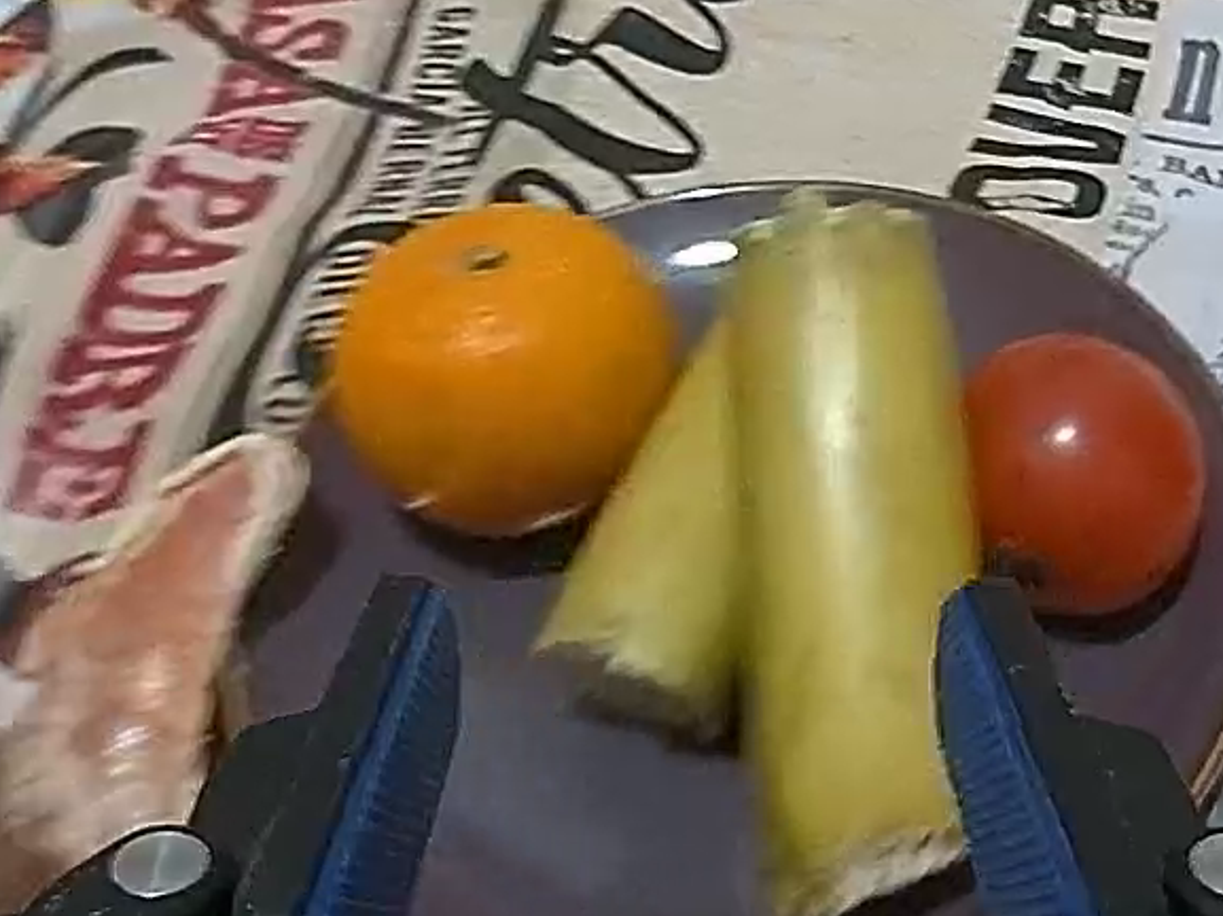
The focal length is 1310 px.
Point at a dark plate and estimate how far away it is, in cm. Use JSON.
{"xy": [590, 897], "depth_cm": 19.7}
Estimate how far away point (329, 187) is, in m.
0.364
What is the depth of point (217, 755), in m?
0.217
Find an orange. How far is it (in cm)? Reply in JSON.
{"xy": [507, 342], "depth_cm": 23.4}
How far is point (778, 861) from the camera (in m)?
0.179
